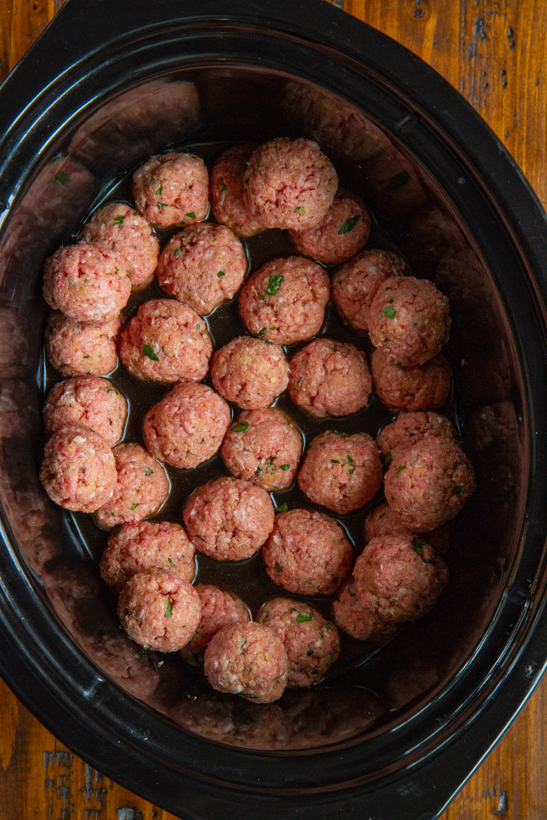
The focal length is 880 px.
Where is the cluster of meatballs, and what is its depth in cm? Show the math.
Location: (258, 424)
Opposite edges: (196, 158), (307, 683)
Span in pixels = sqrt((307 - 196)^2 + (683 - 158)^2) = 537 px
Physical span: about 23.5 cm
Distance from the camera = focal length * physical span / span in pixels = 880 * 23.5 / 537 = 38.5 cm
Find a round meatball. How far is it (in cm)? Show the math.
Location: (146, 552)
Opposite edges: (100, 560), (192, 543)
Span in pixels = sqrt((192 - 100)^2 + (560 - 543)^2) = 94 px
Physical span: about 4.1 cm
Distance from the camera = focal length * physical span / span in pixels = 880 * 4.1 / 94 = 38.4 cm
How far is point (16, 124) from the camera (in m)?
0.33
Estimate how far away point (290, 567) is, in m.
0.39
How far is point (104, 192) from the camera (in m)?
0.40
